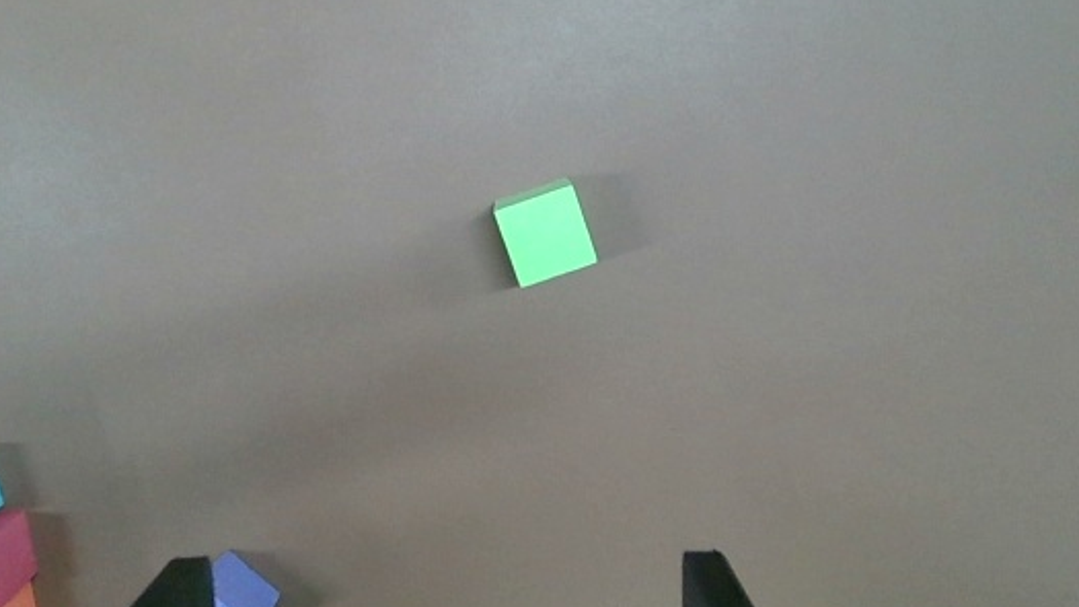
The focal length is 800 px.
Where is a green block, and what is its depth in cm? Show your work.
Position in the image: (543, 225)
Endpoints: (530, 189), (559, 275)
Size in pixels = √((559 − 530)² + (275 − 189)²) = 91 px
Real size ≈ 6.7 cm
Distance from the camera = focal length × real size / size in pixels = 800 × 6.7 / 91 = 58.9 cm
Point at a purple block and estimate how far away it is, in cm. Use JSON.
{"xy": [245, 599], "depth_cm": 66.2}
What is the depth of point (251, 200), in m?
0.637
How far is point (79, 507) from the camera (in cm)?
68.9
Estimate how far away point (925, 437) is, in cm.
67.4
